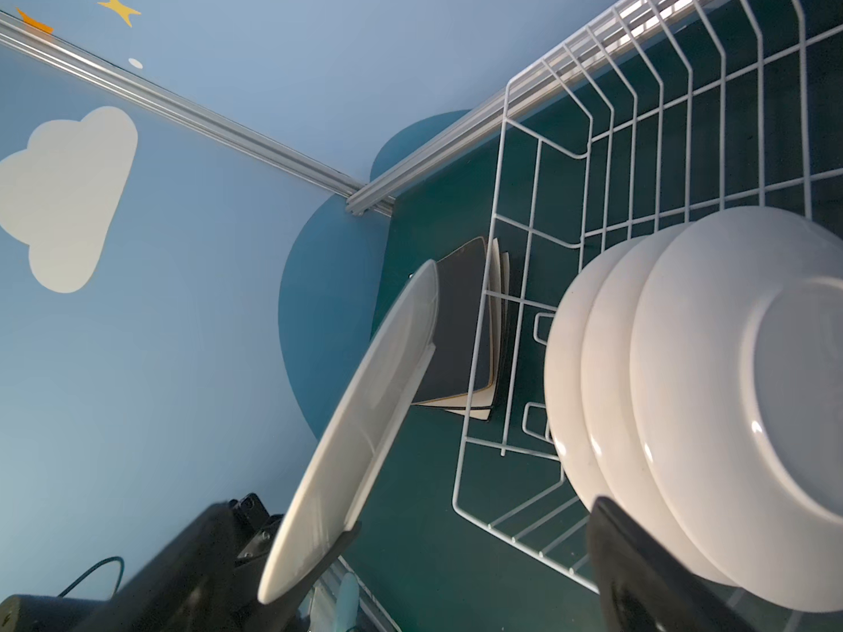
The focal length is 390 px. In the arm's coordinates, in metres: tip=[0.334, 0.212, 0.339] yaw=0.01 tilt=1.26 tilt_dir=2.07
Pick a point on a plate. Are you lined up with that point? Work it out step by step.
Plate: at (782, 391)
Going straight down, the gripper lands at: (705, 525)
Offset right in the picture ≈ 0.045 m
Offset up in the picture ≈ 0.051 m
Picture right, in the arm's axes = (cos(yaw), sin(yaw)) = (cos(0.01), sin(0.01)) = (1.000, 0.010)
Picture up, in the arm's axes = (-sin(yaw), cos(yaw)) = (-0.010, 1.000)
Move = offset right × picture right + offset up × picture up = 0.045 × (1.000, 0.010) + 0.051 × (-0.010, 1.000) = (0.044, 0.051) m
Goal = tip + move = (0.334, 0.212) + (0.044, 0.051) = (0.378, 0.263) m
Length of the move = √(0.044² + 0.051²) = 0.067 m
Lined up (within 0.02 m)? 0.067 ≥ 0.02, so no
